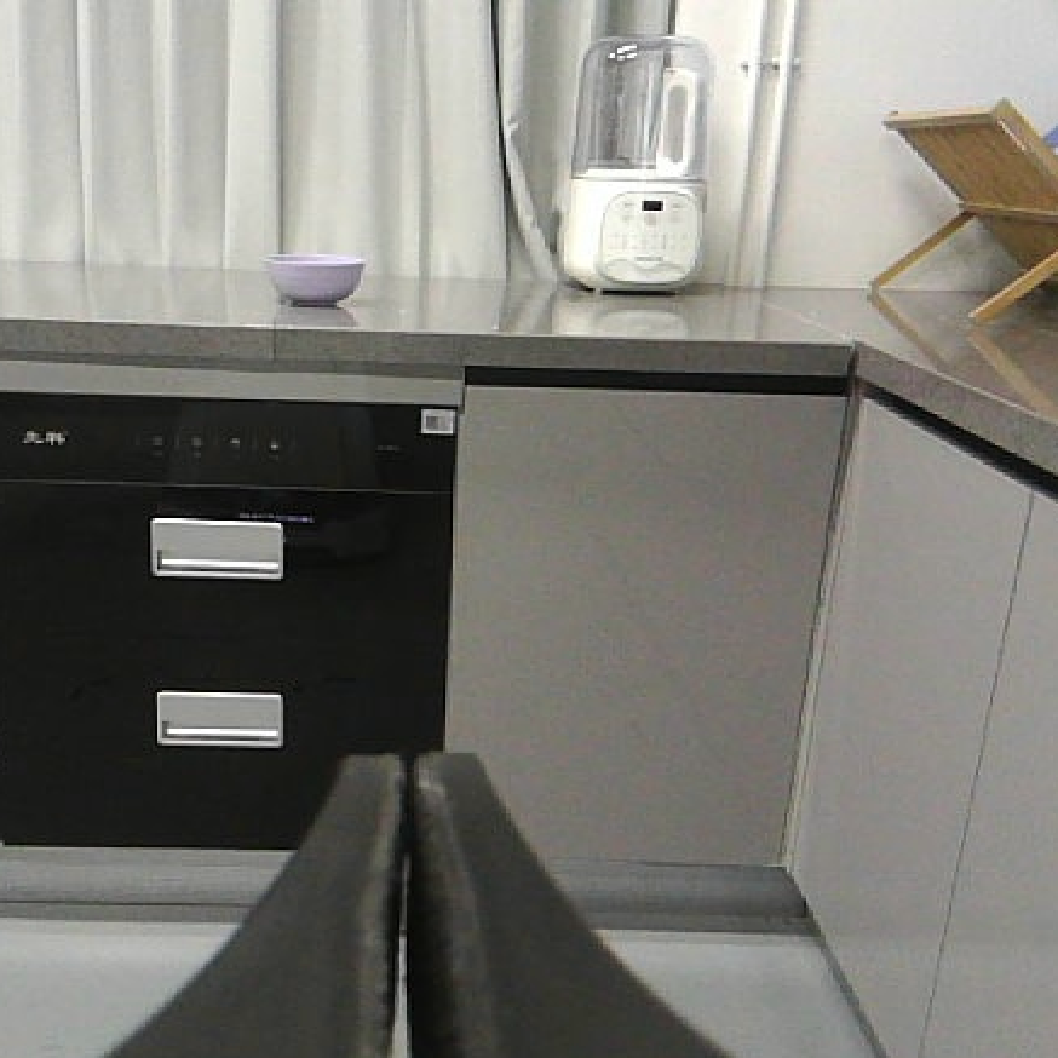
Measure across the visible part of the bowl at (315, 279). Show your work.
True size ≈ 11.3 cm
Edge pixels: (272, 279), (359, 279)
Apparent size = 359 − 272 = 87 px
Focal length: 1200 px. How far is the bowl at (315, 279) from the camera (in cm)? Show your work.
Distance = focal length × true size ÷ apparent size = 1200 × 11.3 ÷ 87 = 155.9 cm
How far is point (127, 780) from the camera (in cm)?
161.6
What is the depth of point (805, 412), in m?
1.441
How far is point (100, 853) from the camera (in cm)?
165.7
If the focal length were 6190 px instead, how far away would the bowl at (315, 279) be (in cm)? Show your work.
Distance = focal length × true size ÷ apparent size = 6190 × 11.3 ÷ 87 = 804.0 cm
